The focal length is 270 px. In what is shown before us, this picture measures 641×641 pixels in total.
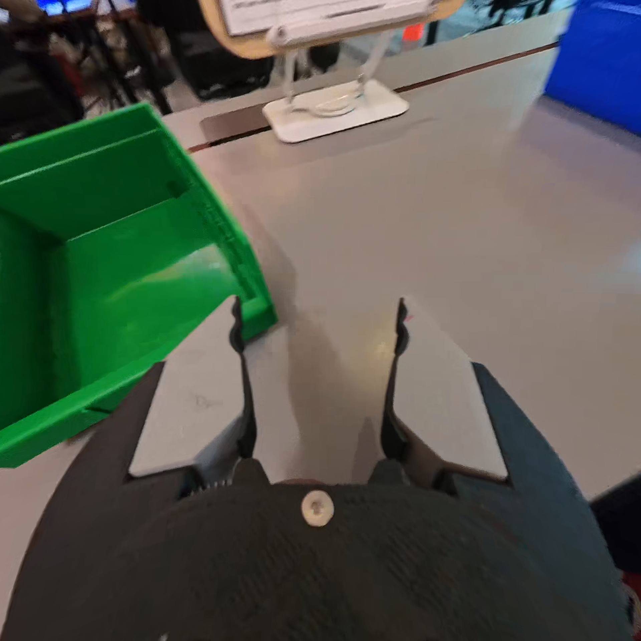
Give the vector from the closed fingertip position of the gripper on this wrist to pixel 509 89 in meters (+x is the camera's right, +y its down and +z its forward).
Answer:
(0.324, -0.380, 0.307)

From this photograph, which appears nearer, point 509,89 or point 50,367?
point 50,367

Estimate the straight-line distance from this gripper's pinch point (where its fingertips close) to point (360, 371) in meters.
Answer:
0.097

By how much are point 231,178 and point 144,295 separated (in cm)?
21.8

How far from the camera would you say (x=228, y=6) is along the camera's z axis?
29.3 centimetres

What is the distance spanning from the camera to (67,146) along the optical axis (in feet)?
0.944

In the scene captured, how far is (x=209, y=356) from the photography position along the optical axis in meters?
0.090

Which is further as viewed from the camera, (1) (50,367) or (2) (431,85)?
(2) (431,85)

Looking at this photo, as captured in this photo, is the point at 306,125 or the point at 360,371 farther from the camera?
the point at 306,125

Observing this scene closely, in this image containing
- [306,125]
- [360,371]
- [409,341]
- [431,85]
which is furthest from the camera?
[431,85]

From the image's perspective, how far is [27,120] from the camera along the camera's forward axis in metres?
1.430

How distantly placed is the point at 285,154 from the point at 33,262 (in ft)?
1.136

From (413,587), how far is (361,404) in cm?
17.1

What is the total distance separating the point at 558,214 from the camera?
0.971ft

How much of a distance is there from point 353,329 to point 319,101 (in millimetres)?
471

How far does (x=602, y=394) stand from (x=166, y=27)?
2.206 meters

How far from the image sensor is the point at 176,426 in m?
0.068

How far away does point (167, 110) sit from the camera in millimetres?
2030

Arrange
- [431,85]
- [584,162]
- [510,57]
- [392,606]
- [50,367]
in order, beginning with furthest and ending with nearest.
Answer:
1. [510,57]
2. [431,85]
3. [584,162]
4. [50,367]
5. [392,606]

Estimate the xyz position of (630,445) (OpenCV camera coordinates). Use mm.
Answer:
(207, 83, 180)

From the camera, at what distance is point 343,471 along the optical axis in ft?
0.612

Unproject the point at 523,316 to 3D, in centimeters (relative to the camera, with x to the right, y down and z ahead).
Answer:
(17.8, -0.4, 23.6)

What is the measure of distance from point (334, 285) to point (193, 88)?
80.74 inches

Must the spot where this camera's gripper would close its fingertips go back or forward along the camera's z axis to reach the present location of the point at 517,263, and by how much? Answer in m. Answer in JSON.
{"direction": "forward", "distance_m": 0.113}

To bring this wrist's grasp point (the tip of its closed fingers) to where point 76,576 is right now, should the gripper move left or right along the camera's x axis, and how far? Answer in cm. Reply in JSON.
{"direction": "left", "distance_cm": 4.0}

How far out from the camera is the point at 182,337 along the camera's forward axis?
9.57 inches

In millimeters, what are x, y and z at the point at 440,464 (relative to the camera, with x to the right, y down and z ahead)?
(27, 33, 61)
